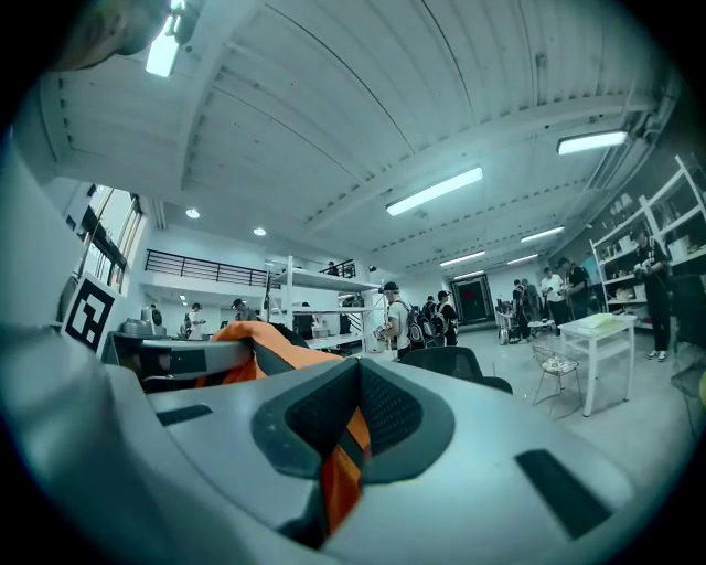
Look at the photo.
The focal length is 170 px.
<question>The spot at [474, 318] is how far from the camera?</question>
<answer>Around 485 cm.</answer>
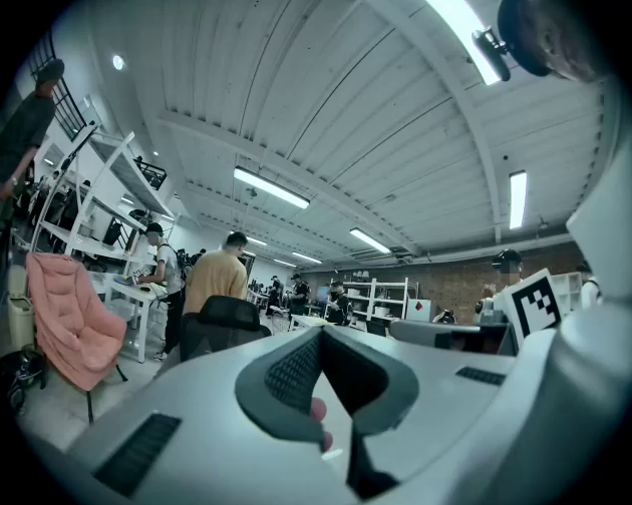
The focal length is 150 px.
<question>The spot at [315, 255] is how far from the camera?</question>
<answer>Around 513 cm.</answer>
